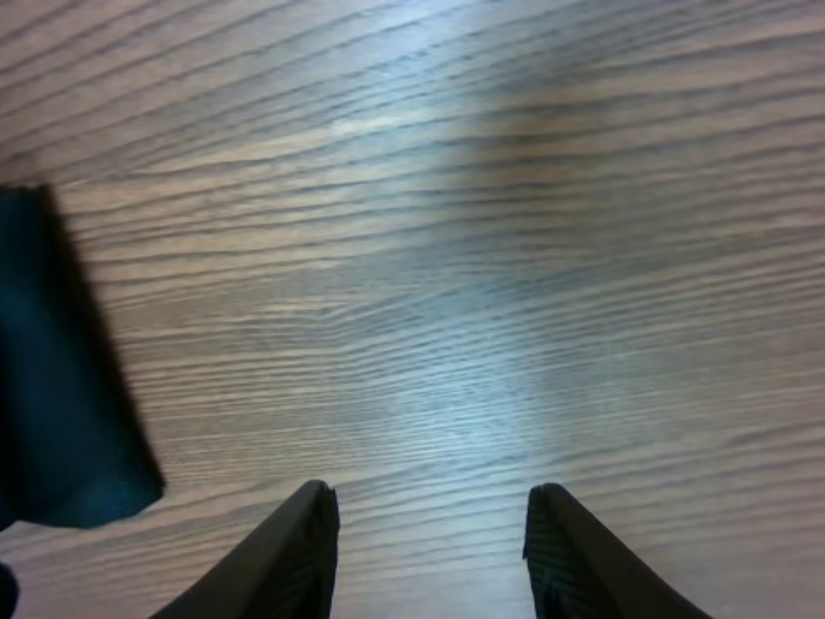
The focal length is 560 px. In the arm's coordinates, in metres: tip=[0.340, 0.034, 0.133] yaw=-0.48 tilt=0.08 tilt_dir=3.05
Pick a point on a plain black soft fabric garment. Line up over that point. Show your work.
Plain black soft fabric garment: at (12, 435)
Going straight down, the gripper lands at: (459, 237)
Offset right in the picture ≈ -0.207 m
Offset up in the picture ≈ -0.098 m
Picture right, in the arm's axes = (cos(yaw), sin(yaw)) = (cos(-0.48), sin(-0.48)) = (0.887, -0.462)
Picture up, in the arm's axes = (-sin(yaw), cos(yaw)) = (0.462, 0.887)
Move = offset right * picture right + offset up * picture up = -0.207 * (0.887, -0.462) + (-0.098) * (0.462, 0.887) = (-0.229, 0.009) m
New position = tip + move = (0.340, 0.034) + (-0.229, 0.009) = (0.111, 0.043) m
Distance to move = sqrt((-0.229)^2 + 0.009^2) = 0.229 m
Lined up before moving (within 0.02 m)? 0.229 >= 0.02, so no
